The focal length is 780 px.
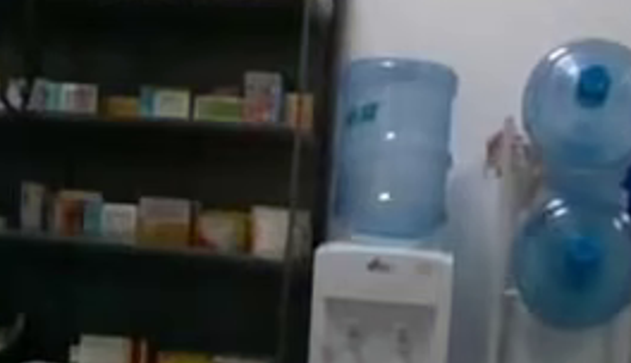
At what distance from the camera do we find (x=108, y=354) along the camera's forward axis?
2.04m

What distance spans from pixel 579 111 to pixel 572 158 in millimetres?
109

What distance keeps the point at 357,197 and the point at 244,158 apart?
1.482 feet

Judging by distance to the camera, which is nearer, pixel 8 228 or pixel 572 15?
pixel 572 15

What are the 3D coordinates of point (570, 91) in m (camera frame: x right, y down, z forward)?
(0.491, -0.171, 1.513)

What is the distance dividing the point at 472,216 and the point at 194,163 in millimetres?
755

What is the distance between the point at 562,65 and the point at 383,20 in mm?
634

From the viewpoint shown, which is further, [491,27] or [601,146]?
[491,27]

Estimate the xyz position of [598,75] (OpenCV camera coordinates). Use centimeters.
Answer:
(53.3, -19.8, 147.5)

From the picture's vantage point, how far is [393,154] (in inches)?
67.91

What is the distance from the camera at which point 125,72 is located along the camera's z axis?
85.58 inches

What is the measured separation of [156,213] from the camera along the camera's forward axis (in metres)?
2.04

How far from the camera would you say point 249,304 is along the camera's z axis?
81.74 inches

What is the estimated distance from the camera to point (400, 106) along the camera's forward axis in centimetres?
170.5

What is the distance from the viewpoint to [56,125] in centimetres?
213.9

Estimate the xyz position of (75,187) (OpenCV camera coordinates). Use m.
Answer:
(-0.676, 0.019, 2.212)

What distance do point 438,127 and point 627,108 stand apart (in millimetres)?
403

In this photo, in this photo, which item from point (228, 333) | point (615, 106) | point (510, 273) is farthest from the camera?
point (228, 333)

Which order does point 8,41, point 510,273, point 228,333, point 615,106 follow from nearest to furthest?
point 615,106
point 510,273
point 8,41
point 228,333

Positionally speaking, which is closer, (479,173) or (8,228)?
(479,173)

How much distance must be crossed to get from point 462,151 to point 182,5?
2.618 ft

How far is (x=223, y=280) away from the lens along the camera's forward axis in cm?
209.5

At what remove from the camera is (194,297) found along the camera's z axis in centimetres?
210.8
